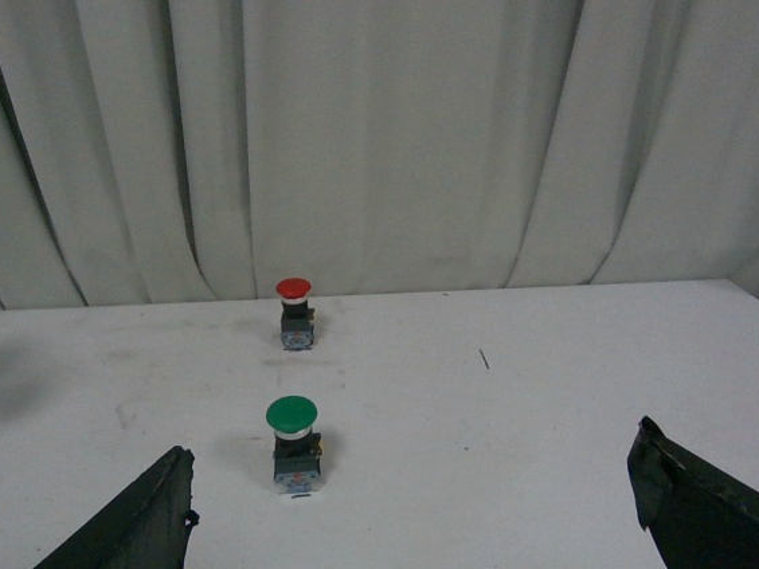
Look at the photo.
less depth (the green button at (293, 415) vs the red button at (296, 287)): green button
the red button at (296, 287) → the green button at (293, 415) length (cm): 21.6
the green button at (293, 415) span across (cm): 3.7
